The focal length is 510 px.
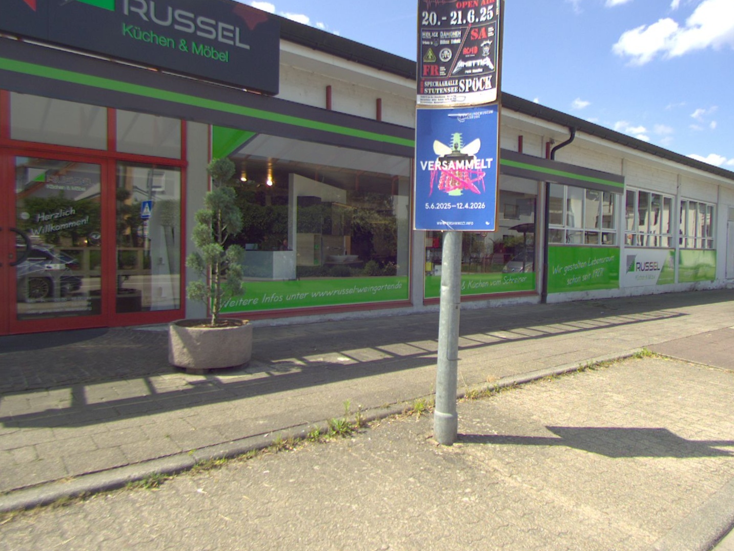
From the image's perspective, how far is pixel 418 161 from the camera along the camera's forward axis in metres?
3.74

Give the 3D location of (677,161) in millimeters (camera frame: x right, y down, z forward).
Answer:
(10413, -3653, 16574)

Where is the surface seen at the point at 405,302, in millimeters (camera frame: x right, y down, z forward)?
(782, 517, 10154)

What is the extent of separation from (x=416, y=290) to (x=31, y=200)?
25.2 feet

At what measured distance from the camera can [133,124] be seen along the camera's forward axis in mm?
6959

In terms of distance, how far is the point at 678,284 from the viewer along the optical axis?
18.5 m

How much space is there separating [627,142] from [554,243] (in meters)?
3.87

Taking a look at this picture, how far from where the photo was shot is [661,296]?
15.5 metres

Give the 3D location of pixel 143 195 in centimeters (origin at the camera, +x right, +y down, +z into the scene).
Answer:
(-486, -169, 1123)

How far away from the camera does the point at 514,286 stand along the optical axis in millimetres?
12455

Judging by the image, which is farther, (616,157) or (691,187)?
(691,187)

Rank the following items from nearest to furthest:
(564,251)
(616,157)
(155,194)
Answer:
(155,194) → (564,251) → (616,157)

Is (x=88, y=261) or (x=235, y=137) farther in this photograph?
(x=88, y=261)

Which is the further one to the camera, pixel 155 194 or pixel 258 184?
pixel 258 184

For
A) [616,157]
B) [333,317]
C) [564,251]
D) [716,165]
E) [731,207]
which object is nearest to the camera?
[333,317]

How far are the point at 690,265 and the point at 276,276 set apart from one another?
17.5 metres

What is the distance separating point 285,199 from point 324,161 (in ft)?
3.82

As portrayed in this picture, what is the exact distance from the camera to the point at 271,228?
31.5ft

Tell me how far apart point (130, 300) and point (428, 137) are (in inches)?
313

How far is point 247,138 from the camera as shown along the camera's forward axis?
799cm

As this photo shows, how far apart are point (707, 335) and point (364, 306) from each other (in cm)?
594

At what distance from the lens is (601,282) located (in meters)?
15.0

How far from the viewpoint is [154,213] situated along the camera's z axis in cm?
753
